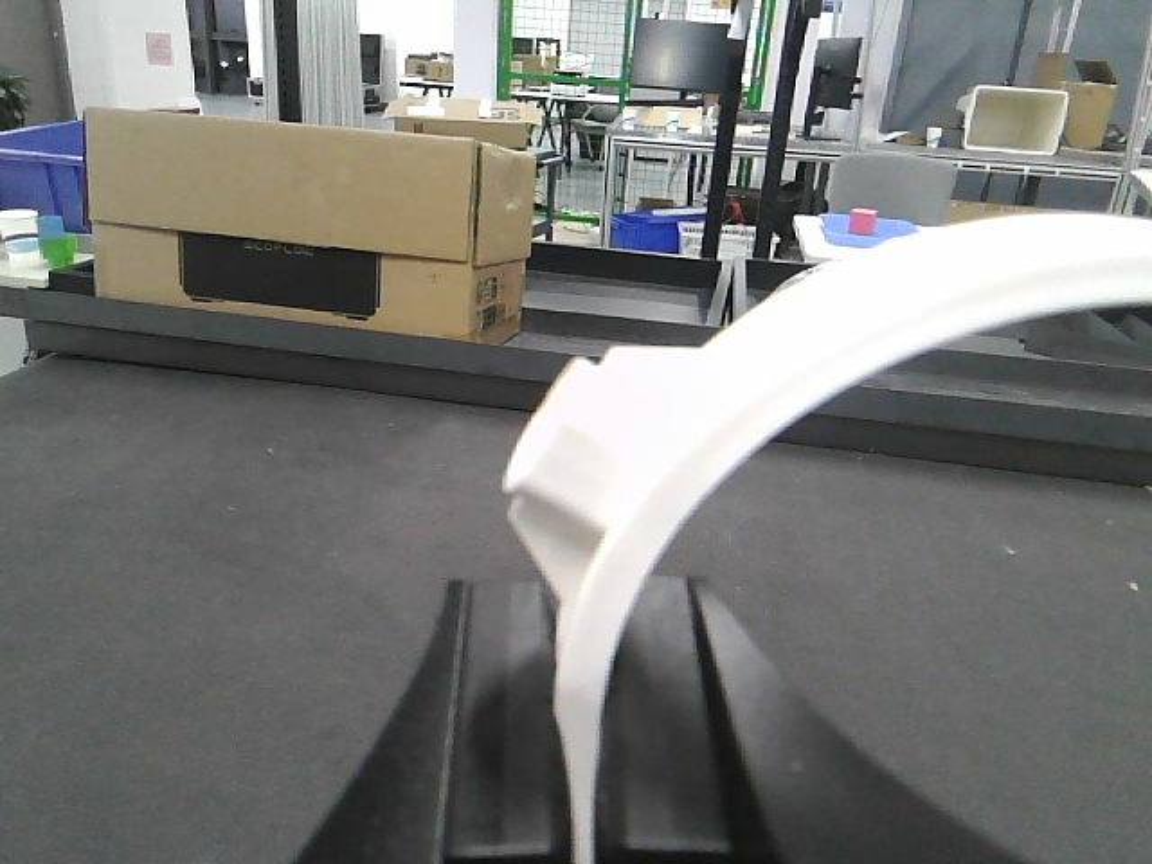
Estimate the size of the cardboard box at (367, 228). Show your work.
True size ≈ 51.1 cm
Opposite edges: (89, 199), (529, 246)
Size in the image = √((529 - 89)² + (246 - 199)²) = 443 px
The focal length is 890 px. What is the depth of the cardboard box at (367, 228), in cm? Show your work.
Distance from the camera = focal length · true size / size in the image = 890 · 51.1 / 443 = 102.7 cm
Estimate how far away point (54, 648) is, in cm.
59.9
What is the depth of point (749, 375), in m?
0.090
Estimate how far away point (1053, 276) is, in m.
0.087
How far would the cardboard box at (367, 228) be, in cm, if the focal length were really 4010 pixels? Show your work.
Distance from the camera = focal length · true size / size in the image = 4010 · 51.1 / 443 = 462.6 cm
